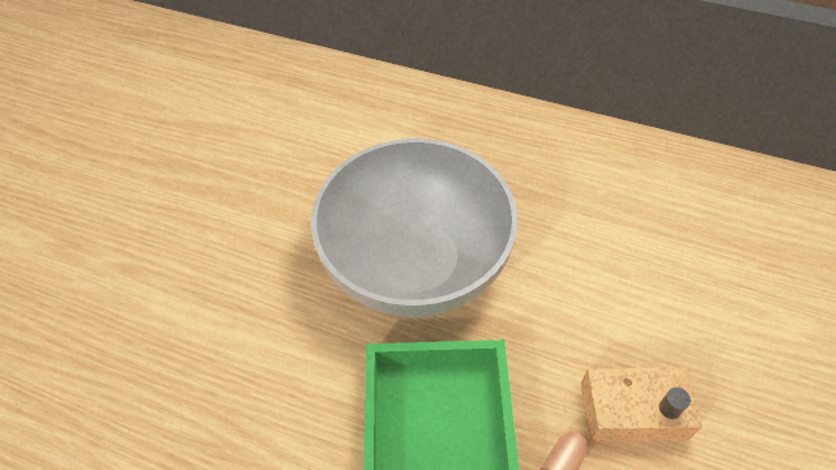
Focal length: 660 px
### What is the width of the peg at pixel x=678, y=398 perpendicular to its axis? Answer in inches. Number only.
0.5

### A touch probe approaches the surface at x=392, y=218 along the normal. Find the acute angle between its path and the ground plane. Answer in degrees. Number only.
60

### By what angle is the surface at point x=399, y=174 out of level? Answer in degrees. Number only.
58

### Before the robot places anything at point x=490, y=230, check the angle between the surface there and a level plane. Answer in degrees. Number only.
50

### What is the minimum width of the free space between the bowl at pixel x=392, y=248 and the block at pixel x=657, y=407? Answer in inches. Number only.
3.2

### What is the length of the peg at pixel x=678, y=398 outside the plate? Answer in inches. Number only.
0.7

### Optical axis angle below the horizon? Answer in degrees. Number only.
55

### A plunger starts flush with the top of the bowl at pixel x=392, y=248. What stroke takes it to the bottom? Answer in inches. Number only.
2.0

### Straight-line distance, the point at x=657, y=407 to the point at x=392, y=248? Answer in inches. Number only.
8.4

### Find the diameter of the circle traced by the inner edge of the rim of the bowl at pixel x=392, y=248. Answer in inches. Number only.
5.3

